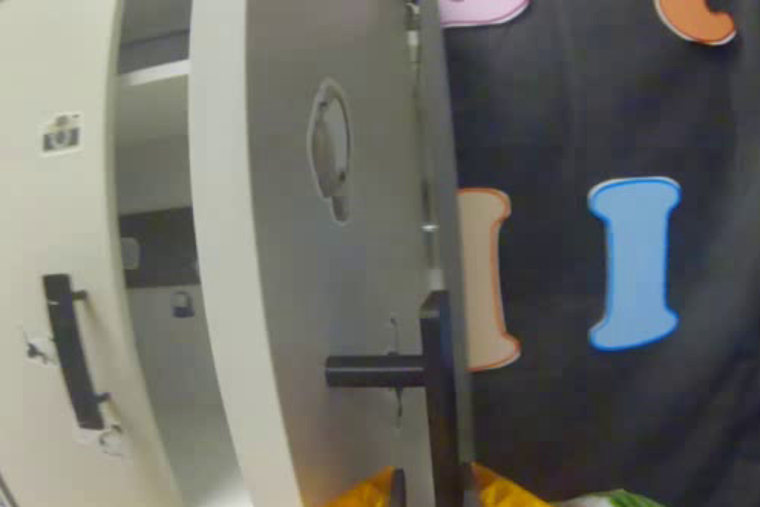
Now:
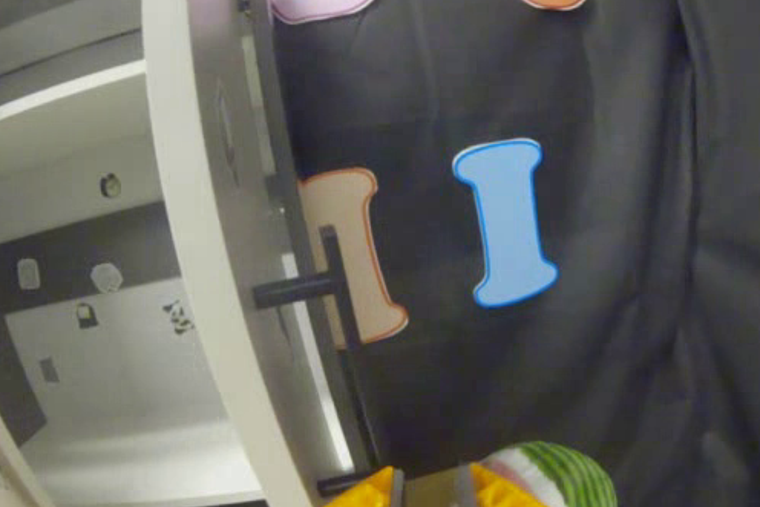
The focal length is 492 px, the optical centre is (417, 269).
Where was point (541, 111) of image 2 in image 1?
[683, 149]
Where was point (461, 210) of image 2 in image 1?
[592, 245]
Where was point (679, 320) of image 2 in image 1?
out of view
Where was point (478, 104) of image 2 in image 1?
[620, 136]
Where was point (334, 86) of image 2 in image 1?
[478, 99]
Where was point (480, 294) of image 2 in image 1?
[596, 335]
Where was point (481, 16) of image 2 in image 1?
[628, 42]
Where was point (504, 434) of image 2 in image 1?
[597, 480]
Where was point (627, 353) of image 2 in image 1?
[726, 409]
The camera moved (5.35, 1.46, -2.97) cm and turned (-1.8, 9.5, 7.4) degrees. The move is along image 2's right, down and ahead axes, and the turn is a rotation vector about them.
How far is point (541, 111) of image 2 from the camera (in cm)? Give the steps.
Match in image 1: (683, 149)
Lens distortion: too large to triangulate
Depth ≈ 62.8 cm
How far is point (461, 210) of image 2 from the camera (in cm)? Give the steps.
Match in image 1: (592, 245)
Lens distortion: too large to triangulate
Depth ≈ 64.5 cm
